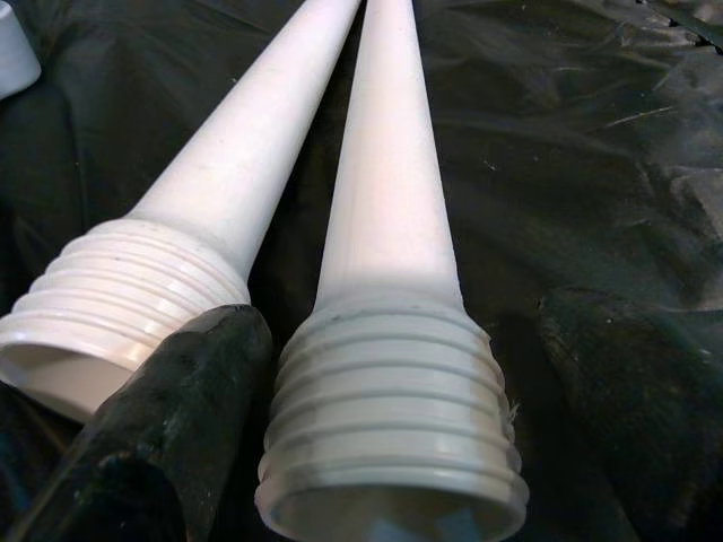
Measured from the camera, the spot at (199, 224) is 0.109 metres away.
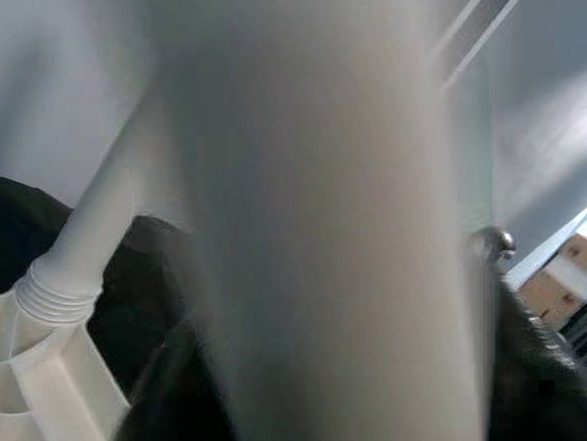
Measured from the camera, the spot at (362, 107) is 0.047 metres away.
